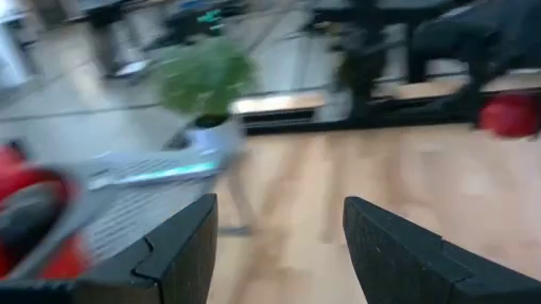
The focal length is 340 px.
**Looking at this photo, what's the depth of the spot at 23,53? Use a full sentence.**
The range from the camera to the spot at 23,53 is 179.7 in.

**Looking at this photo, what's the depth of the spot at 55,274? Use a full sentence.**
The range from the camera to the spot at 55,274 is 8.4 in.

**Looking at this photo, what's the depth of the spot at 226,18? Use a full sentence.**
The range from the camera to the spot at 226,18 is 197.0 in.

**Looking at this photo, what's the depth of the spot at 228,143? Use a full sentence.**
The range from the camera to the spot at 228,143 is 24.5 in.

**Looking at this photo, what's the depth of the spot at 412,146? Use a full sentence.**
The range from the camera to the spot at 412,146 is 22.7 in.

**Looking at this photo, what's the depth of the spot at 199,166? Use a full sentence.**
The range from the camera to the spot at 199,166 is 14.9 in.

